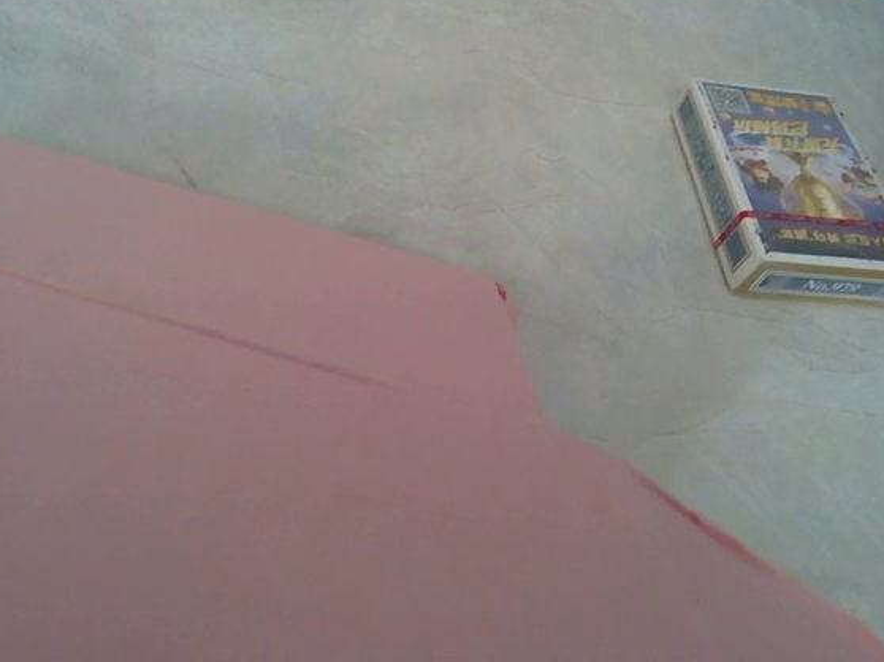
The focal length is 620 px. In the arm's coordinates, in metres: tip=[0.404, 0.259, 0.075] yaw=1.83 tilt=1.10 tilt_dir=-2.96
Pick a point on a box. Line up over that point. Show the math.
Box: at (802, 219)
Where the gripper would land: (395, 595)
Error right in the image ≈ 0.129 m
Error up in the image ≈ 0.108 m
Image right, in the arm's axes = (cos(yaw), sin(yaw)) = (cos(1.83), sin(1.83)) = (-0.256, 0.967)
Image up, in the arm's axes = (-sin(yaw), cos(yaw)) = (-0.967, -0.256)
Move = error right × image right + error up × image up = 0.129 × (-0.256, 0.967) + 0.108 × (-0.967, -0.256) = (-0.137, 0.097) m
Target = tip + move = (0.404, 0.259) + (-0.137, 0.097) = (0.267, 0.356) m
Distance to move = √((-0.137)² + 0.097²) = 0.168 m
Already lined up (within 0.02 m)? 0.168 ≥ 0.02, so no
